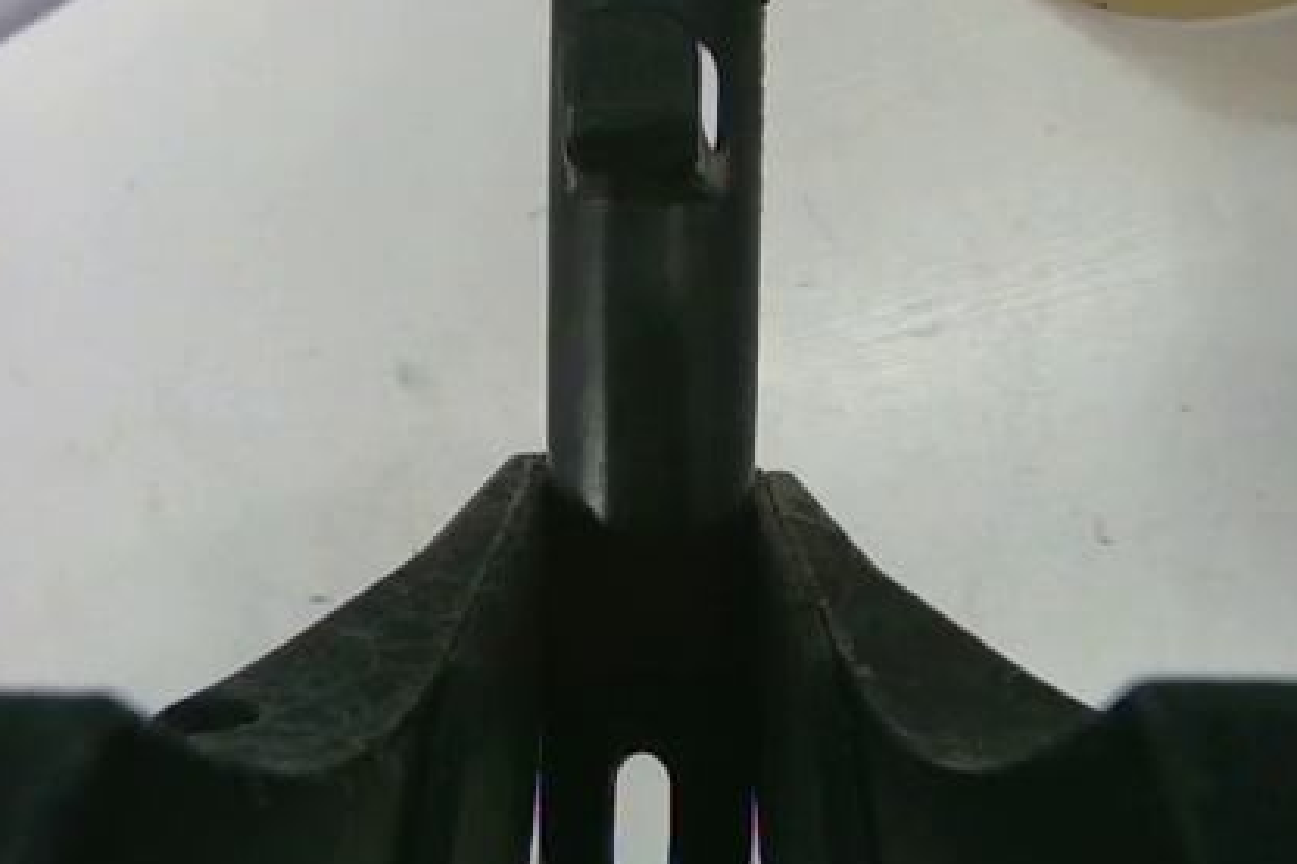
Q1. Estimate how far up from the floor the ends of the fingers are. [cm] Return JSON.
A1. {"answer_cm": 32.5}

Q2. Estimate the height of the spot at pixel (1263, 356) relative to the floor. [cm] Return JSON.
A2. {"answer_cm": 0.0}

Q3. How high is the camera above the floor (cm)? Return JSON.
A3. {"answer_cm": 45.5}

